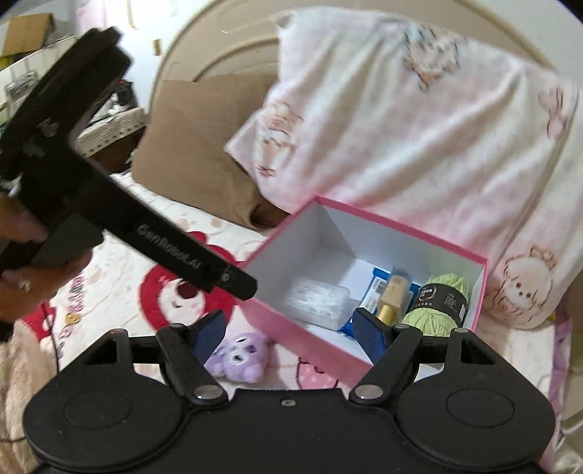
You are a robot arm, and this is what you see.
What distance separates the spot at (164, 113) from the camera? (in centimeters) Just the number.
69.3
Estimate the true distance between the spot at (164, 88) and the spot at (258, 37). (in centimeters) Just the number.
42.5
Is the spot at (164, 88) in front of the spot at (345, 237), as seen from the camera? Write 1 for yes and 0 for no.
0
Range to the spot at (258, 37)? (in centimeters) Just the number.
51.1
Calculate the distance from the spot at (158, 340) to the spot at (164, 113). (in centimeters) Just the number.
83.4
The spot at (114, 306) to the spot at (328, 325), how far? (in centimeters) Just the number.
40.9
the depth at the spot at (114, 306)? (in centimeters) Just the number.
45.8
